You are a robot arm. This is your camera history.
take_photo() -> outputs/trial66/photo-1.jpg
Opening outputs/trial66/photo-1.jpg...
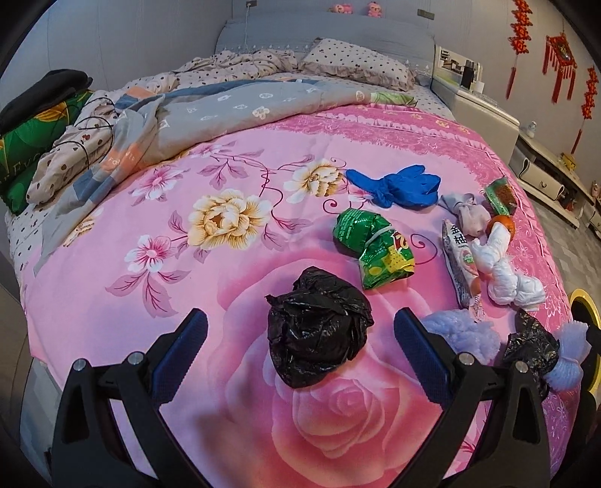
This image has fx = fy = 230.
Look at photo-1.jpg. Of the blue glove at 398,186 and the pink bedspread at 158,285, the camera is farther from the blue glove.
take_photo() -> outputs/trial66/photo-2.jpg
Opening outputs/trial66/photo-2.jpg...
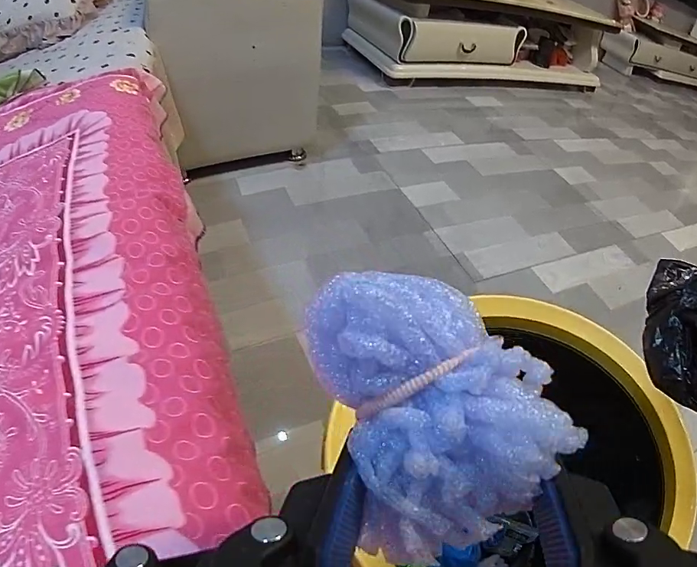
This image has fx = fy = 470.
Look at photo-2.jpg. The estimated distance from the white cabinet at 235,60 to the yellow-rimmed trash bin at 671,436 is 119 cm.
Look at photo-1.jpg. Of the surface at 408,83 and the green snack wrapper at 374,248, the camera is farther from the surface at 408,83.
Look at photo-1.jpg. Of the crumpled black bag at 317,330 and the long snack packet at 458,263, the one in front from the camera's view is the crumpled black bag.
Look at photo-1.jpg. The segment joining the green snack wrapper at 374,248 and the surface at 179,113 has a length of 55 cm.
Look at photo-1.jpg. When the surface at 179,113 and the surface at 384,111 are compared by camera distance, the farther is the surface at 384,111.
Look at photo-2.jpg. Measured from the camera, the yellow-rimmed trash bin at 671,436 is 28 cm away.
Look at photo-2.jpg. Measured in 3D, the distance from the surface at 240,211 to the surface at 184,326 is 94 cm.
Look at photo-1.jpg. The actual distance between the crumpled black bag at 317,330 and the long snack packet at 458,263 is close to 17 cm.
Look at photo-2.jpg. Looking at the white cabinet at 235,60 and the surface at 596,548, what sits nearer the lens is the surface at 596,548.
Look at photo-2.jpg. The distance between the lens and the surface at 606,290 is 107 cm.
